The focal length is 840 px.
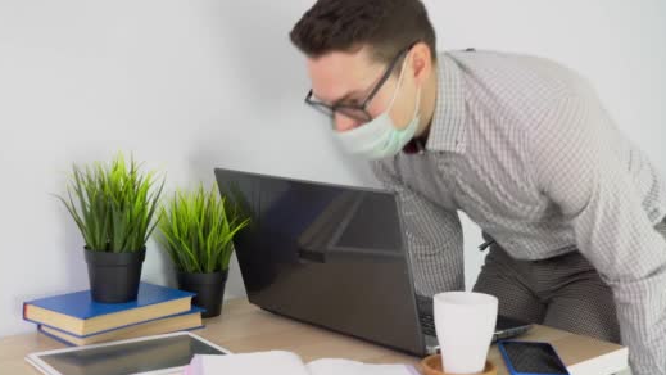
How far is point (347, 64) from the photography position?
114cm

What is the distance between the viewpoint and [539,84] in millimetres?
1211

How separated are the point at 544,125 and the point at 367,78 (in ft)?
0.84

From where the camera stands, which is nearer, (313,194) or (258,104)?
(313,194)

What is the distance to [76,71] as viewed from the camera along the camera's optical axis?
1320 mm

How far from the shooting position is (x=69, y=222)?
1.34 m

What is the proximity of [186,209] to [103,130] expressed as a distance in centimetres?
18

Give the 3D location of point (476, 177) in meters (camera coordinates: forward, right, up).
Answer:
(1.28, 0.22, 0.01)

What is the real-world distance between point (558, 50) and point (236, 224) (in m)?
1.03

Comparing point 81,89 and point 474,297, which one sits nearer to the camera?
point 474,297

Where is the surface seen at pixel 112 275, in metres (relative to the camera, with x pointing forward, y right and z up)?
(1.25, -0.33, -0.13)

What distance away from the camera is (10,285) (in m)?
1.29

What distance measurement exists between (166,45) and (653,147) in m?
1.46

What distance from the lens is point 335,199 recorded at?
3.83 ft

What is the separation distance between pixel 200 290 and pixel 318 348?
259 millimetres

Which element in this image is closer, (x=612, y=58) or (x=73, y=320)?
(x=73, y=320)

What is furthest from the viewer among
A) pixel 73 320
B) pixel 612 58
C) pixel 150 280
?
pixel 612 58

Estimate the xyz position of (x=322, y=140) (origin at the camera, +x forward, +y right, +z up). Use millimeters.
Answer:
(1640, -20, 91)

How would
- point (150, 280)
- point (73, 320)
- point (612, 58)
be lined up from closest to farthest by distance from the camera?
point (73, 320)
point (150, 280)
point (612, 58)

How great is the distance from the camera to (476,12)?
1.84 m

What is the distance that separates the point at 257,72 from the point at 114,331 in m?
0.54

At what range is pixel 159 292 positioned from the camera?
52.2 inches

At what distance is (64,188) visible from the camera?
133 cm
